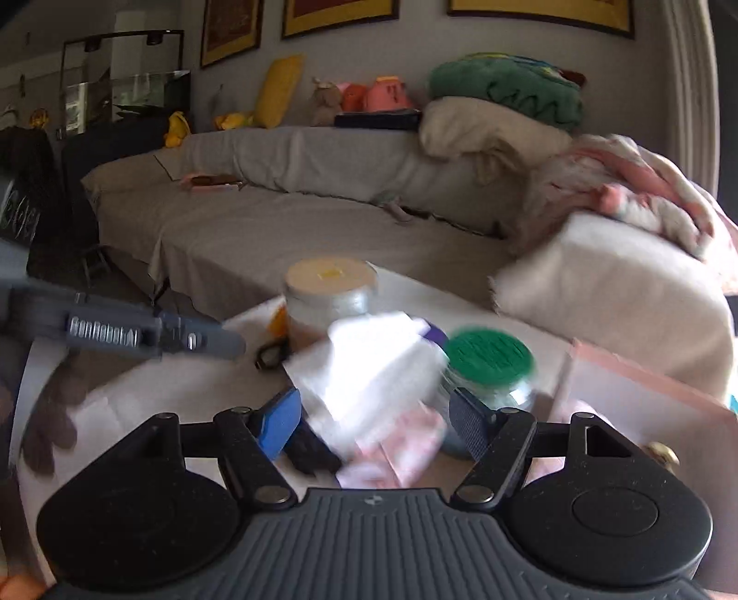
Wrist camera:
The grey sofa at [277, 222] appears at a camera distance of 931 mm.
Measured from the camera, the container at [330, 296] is 243 mm away.
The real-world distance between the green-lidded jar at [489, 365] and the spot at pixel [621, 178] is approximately 496 mm.
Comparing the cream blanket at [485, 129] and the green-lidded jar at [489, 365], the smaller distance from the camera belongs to the green-lidded jar.
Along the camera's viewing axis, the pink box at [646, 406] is 226 mm out.
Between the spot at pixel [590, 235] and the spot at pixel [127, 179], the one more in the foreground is the spot at pixel [590, 235].
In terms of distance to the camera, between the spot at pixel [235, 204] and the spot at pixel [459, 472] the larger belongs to the spot at pixel [235, 204].
